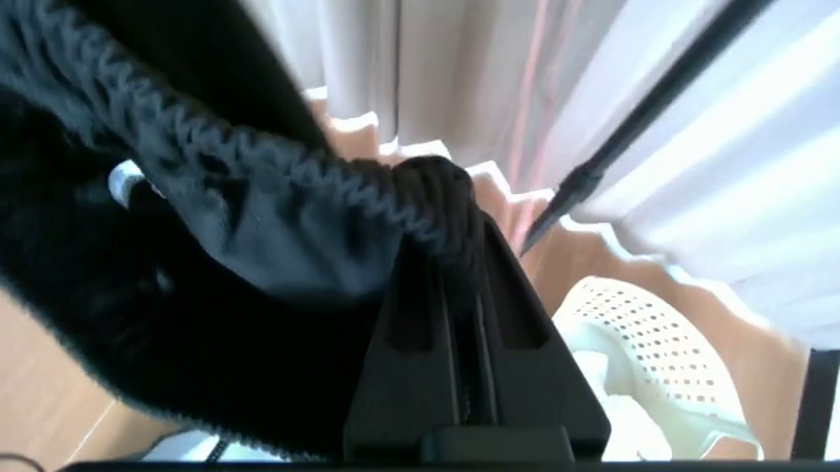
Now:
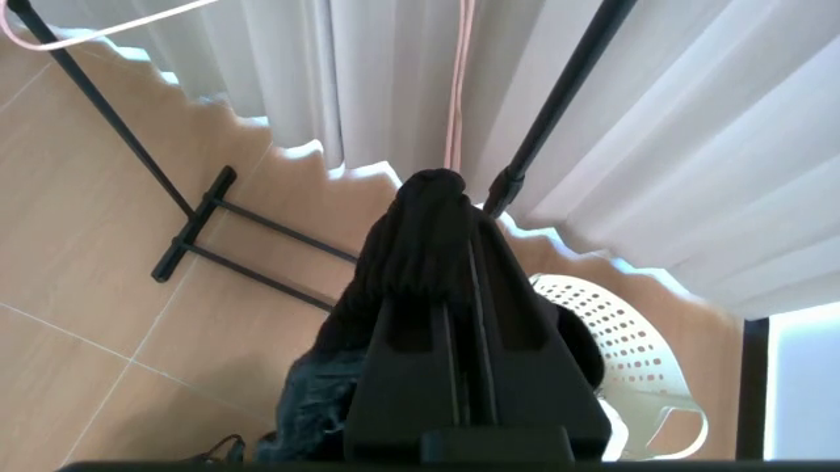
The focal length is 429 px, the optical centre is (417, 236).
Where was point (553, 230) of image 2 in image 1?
[608, 228]
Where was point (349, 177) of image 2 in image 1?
[401, 155]
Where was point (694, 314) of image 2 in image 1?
[754, 335]
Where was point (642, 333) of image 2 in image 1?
[696, 350]
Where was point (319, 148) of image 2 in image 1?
[374, 122]
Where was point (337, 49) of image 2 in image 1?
[405, 21]
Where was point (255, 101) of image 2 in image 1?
[315, 72]
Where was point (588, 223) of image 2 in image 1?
[646, 226]
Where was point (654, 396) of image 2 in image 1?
[702, 419]
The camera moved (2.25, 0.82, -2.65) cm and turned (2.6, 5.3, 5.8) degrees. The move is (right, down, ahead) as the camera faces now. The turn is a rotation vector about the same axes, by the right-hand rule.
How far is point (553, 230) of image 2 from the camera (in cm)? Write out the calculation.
Same point in image 1: (608, 228)
Lens distortion: small
With the camera's turn undone = (608, 228) rotated by (-2.6, -5.3, -5.8) degrees = (561, 231)
Disparity in x = 561 - 553 = 8 px, too small to triangulate
Depth: about 143.1 cm
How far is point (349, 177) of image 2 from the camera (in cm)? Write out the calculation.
Same point in image 1: (401, 155)
Lens distortion: small
With the camera's turn undone = (401, 155) rotated by (-2.6, -5.3, -5.8) degrees = (354, 178)
Disparity in x = 354 - 349 = 5 px, too small to triangulate
Depth: about 144.4 cm
